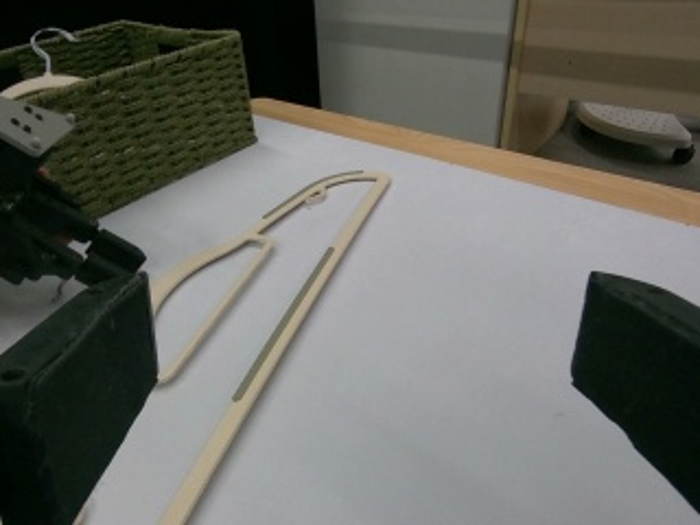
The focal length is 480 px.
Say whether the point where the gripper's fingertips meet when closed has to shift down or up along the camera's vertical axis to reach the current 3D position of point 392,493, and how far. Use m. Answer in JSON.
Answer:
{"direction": "down", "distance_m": 0.097}

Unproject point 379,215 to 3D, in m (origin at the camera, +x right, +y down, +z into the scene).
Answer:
(0.025, -0.040, 0.407)

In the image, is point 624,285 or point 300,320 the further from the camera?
point 300,320

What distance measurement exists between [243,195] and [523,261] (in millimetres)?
256

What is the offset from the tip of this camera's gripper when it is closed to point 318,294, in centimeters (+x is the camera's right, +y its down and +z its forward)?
(-2.4, 1.3, 21.6)

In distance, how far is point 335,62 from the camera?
5.270 ft

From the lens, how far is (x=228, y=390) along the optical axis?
27.0 cm

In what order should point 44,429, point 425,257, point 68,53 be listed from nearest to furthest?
point 44,429 → point 425,257 → point 68,53

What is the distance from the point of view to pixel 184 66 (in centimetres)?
45.1

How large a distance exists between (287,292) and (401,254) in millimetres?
91

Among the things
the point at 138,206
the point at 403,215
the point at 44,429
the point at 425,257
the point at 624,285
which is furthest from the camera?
the point at 138,206

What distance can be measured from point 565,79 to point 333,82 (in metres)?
0.73

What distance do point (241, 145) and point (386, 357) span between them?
348mm

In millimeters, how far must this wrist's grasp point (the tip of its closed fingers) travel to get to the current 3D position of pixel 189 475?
167

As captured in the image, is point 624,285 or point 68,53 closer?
point 624,285

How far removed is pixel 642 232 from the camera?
14.33 inches

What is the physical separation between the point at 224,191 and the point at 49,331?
40.9cm

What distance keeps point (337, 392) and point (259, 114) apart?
0.50 meters

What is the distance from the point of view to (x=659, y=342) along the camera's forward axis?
8.0 cm

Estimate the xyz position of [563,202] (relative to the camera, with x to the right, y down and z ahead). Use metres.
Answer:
(0.177, -0.050, 0.405)

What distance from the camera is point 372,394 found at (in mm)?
262

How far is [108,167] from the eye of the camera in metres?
0.42

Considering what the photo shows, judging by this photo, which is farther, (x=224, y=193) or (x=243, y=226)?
(x=224, y=193)

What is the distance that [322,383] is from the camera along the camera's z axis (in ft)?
0.89

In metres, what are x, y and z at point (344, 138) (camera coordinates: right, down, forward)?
(-0.007, -0.140, 0.540)

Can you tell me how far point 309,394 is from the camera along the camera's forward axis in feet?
0.87

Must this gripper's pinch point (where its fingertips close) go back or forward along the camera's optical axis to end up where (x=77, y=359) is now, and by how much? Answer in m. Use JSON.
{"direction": "back", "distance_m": 0.047}
